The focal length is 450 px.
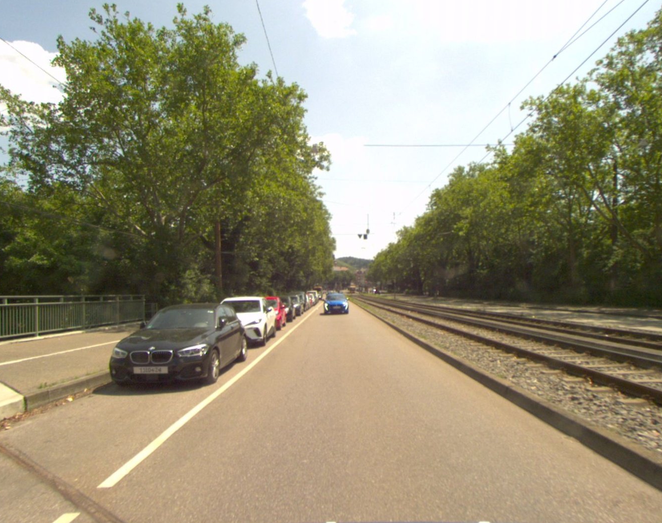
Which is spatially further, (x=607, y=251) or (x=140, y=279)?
(x=607, y=251)

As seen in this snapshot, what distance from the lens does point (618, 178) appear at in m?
35.5

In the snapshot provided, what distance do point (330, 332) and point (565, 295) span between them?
1247 inches

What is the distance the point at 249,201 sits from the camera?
87.6 ft

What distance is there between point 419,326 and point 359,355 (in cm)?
657

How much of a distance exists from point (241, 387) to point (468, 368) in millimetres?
4297

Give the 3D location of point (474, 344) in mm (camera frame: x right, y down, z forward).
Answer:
(3764, 2200, 11715)

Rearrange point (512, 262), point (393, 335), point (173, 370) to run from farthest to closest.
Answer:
point (512, 262), point (393, 335), point (173, 370)

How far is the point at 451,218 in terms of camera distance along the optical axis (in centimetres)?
6151

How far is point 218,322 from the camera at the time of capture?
10607 millimetres

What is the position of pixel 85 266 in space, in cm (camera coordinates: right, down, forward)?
(-921, 25, 1708)

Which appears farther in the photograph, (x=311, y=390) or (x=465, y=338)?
(x=465, y=338)

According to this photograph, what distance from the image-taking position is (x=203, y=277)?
31.6m

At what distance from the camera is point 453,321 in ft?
66.5

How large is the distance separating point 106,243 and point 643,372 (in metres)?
23.4

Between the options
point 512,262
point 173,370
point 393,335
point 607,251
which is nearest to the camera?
point 173,370

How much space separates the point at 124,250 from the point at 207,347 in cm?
1910

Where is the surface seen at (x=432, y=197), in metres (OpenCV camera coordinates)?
(15.67, -9.58, 70.73)

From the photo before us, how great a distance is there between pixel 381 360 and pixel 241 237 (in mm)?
29692

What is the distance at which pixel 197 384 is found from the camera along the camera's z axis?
747 cm

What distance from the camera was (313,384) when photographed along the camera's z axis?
834cm

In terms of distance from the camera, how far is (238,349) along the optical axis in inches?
413

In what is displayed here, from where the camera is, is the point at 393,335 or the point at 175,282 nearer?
the point at 393,335
